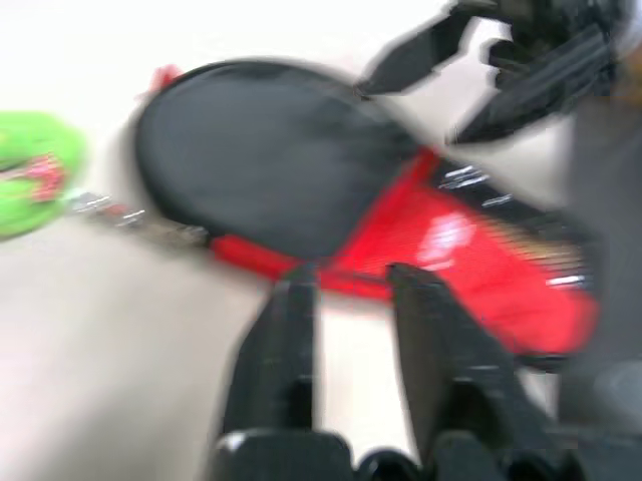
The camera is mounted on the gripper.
(1) Which is nearer to the camera, would you say: the point at (261, 326) or the point at (11, 250)?
Solution: point at (261, 326)
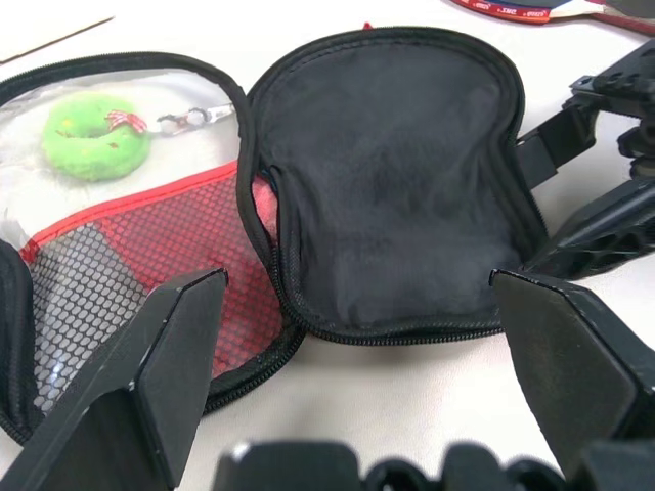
(2) Which is nearer to the camera, would you say: the point at (299, 103) or the point at (573, 396)?
Solution: point at (573, 396)
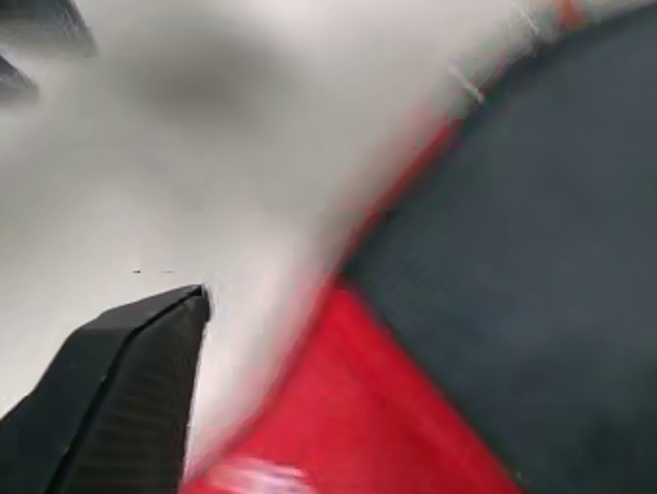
(3) Which is nearer to the camera, would you say: the point at (364, 258) or the point at (216, 168)?
Solution: point at (364, 258)
